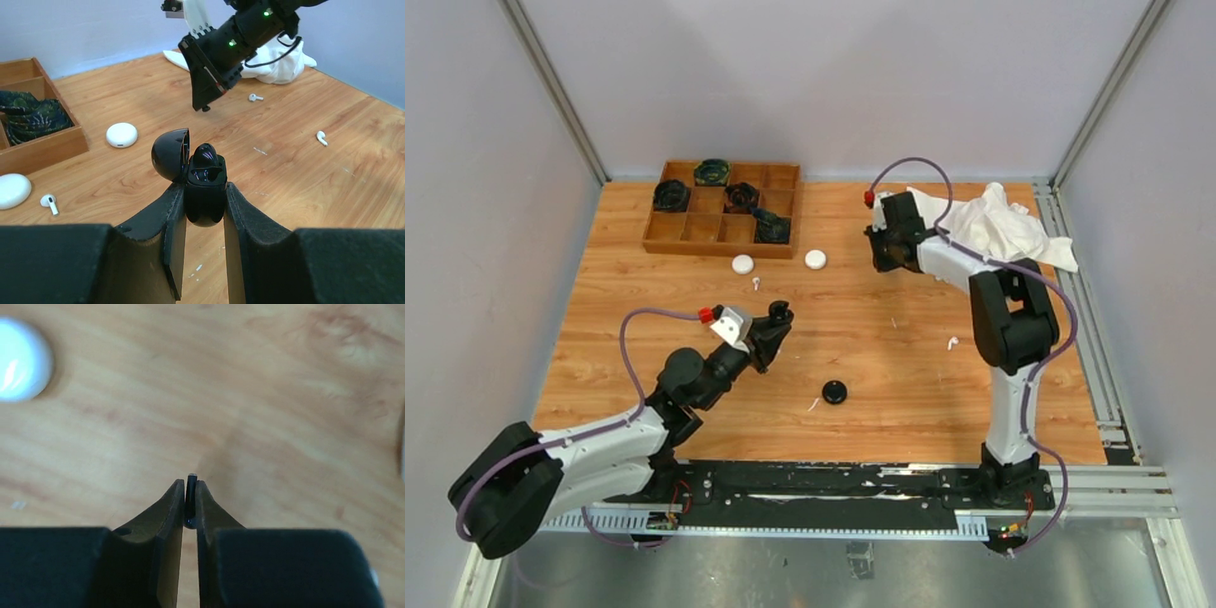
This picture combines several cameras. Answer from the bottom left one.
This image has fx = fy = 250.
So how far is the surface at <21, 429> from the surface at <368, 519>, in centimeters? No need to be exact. Roughly 26 centimeters.
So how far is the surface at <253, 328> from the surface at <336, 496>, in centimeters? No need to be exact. Roughly 13 centimeters.
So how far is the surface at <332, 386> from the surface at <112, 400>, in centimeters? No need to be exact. Roughly 15 centimeters.
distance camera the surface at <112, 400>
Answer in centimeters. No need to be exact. Around 17 centimeters.
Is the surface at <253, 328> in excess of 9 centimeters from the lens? yes
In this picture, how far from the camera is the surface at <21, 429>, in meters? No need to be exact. The camera is 0.17 meters from the surface at <21, 429>.
